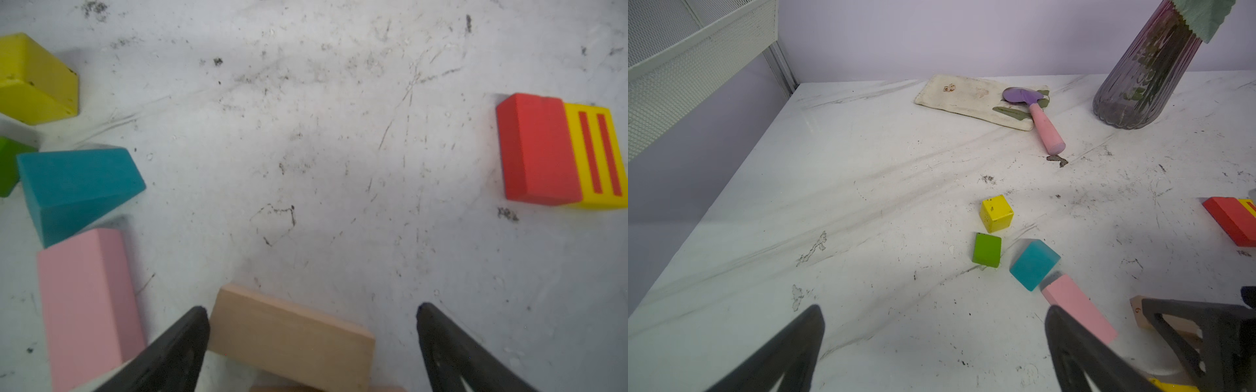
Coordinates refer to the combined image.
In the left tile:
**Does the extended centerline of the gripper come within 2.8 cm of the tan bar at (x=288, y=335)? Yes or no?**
yes

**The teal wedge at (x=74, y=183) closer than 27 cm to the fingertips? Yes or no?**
yes

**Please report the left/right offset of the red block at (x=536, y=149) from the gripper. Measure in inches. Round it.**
right by 5 in

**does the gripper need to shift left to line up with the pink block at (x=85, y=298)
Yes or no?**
yes

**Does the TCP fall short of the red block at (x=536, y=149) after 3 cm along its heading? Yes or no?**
yes

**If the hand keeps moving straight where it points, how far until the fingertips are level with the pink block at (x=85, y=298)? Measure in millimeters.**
~8 mm

